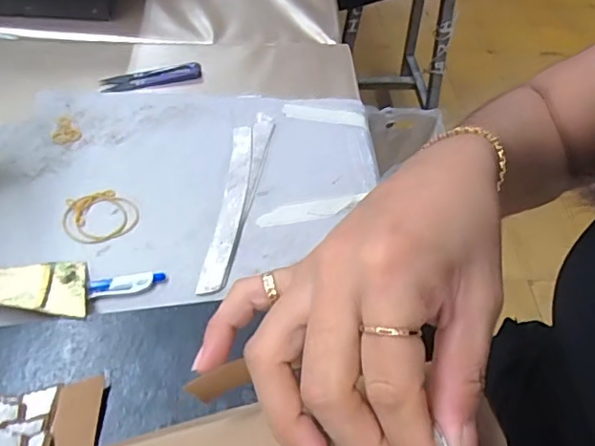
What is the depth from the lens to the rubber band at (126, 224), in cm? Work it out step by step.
Edges: (63, 228), (138, 208)
Physical size across the view ≈ 6.4 cm
Size in the image = √((138 − 63)² + (228 − 208)²) = 78 px
Focal length ≈ 530 px
Depth = focal length × physical size ÷ size in the image = 530 × 6.4 ÷ 78 = 43.5 cm
